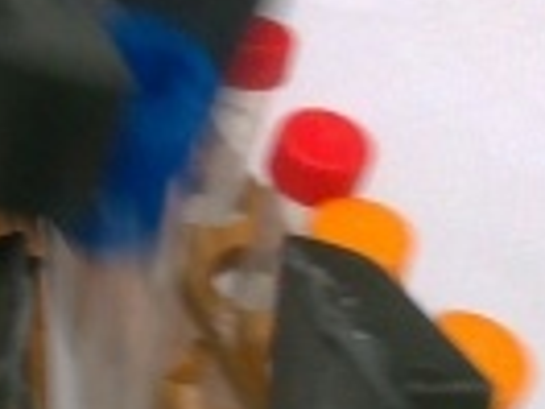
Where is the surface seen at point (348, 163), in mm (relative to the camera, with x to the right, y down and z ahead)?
(14, -8, 193)

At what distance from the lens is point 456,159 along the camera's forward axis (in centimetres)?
42.0

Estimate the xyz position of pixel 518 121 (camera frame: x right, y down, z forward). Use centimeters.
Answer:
(10.7, -3.7, 44.7)

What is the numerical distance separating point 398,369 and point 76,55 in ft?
0.122

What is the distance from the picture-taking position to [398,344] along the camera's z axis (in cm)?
8.3

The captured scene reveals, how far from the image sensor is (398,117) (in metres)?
0.436

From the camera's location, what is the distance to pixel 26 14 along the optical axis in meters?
0.067

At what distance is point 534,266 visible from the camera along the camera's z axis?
0.376 metres

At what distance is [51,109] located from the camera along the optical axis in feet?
0.217

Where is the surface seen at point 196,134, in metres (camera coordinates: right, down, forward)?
(-0.007, -0.007, 0.085)

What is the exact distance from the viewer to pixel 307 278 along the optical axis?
3.83 inches

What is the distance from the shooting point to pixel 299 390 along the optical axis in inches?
3.78

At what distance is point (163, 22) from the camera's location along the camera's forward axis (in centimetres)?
8.3
